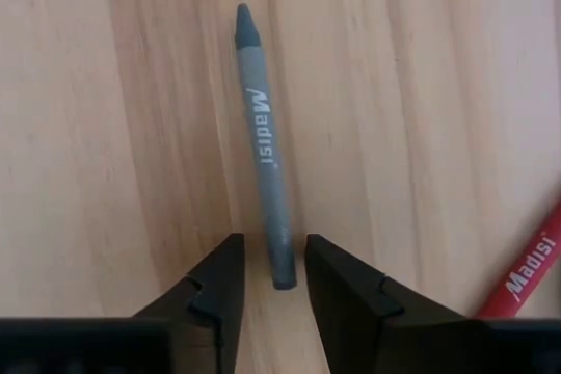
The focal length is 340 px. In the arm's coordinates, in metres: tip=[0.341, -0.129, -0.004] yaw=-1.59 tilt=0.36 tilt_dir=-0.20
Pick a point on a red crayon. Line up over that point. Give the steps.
Red crayon: pixel (539, 259)
Going straight down, the gripper lands at: (279, 247)
Error right in the picture ≈ 0.088 m
Error up in the picture ≈ -0.004 m
Picture right, in the arm's axes = (cos(yaw), sin(yaw)) = (cos(-1.59), sin(-1.59)) = (-0.019, -1.000)
Picture up, in the arm's axes = (-sin(yaw), cos(yaw)) = (1.000, -0.019)
Move = error right × picture right + error up × picture up = 0.088 × (-0.019, -1.000) + (-0.004) × (1.000, -0.019) = (-0.006, -0.088) m
Goal = tip + move = (0.341, -0.129) + (-0.006, -0.088) = (0.335, -0.217) m
Length of the move = √((-0.006)² + (-0.088)²) = 0.088 m
Already lined up (within 0.02 m)? 0.088 ≥ 0.02, so no
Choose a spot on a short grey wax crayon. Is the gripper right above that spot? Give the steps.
Short grey wax crayon: pixel (263, 156)
Going straight down, the gripper lands at: (279, 247)
Error right in the picture ≈ -0.006 m
Error up in the picture ≈ 0.029 m
Picture right, in the arm's axes = (cos(yaw), sin(yaw)) = (cos(-1.59), sin(-1.59)) = (-0.019, -1.000)
Picture up, in the arm's axes = (-sin(yaw), cos(yaw)) = (1.000, -0.019)
Move = error right × picture right + error up × picture up = -0.006 × (-0.019, -1.000) + 0.029 × (1.000, -0.019) = (0.029, 0.005) m
Goal = tip + move = (0.341, -0.129) + (0.029, 0.005) = (0.370, -0.124) m
Length of the move = √(0.029² + 0.005²) = 0.029 m
Lined up (within 0.02 m)? 0.029 ≥ 0.02, so no
